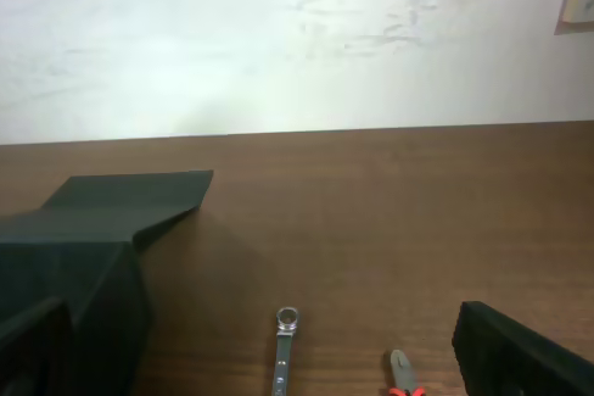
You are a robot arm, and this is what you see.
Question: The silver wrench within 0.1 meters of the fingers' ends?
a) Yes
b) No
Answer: b

